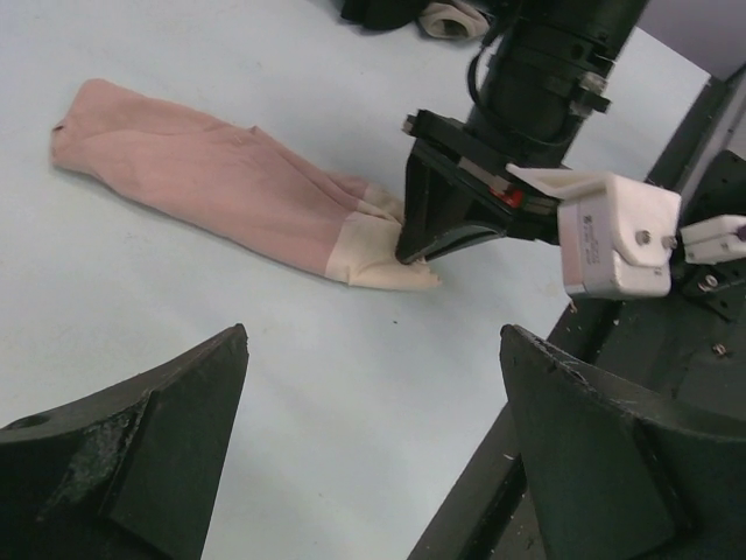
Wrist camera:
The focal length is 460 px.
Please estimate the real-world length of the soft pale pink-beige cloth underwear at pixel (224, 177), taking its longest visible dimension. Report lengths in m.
0.251 metres
